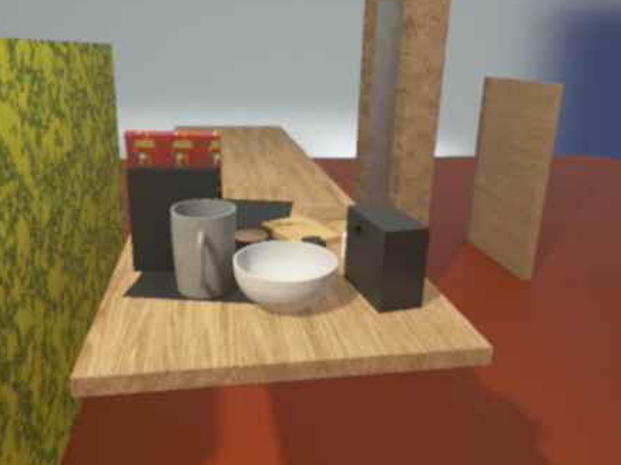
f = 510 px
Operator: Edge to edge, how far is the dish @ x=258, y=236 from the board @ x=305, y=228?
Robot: 1.6 centimetres
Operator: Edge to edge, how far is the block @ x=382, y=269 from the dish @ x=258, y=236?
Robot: 19.0 centimetres
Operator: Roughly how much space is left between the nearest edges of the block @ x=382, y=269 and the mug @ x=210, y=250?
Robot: 17.4 centimetres
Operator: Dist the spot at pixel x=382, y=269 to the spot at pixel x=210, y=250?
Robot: 24.1 centimetres
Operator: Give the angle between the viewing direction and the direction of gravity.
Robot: 70°
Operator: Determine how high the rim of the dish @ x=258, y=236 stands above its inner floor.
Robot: 0.8 centimetres
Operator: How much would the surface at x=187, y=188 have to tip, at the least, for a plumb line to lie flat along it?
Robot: 0°
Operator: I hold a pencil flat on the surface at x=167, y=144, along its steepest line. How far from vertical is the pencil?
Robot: 15°
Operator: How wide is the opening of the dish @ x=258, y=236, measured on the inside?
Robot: 5.8 centimetres
